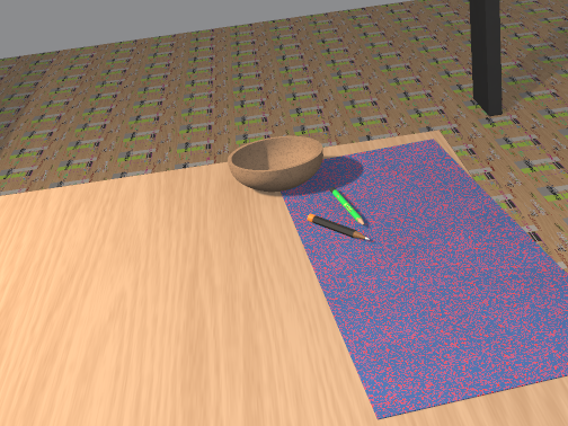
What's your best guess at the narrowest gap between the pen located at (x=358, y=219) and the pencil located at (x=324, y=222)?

1.8 cm

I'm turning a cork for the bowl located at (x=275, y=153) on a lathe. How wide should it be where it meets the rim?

11.4 cm

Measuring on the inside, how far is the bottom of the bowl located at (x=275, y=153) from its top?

3.8 cm

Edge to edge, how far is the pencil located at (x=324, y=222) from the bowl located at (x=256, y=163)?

8.0 cm

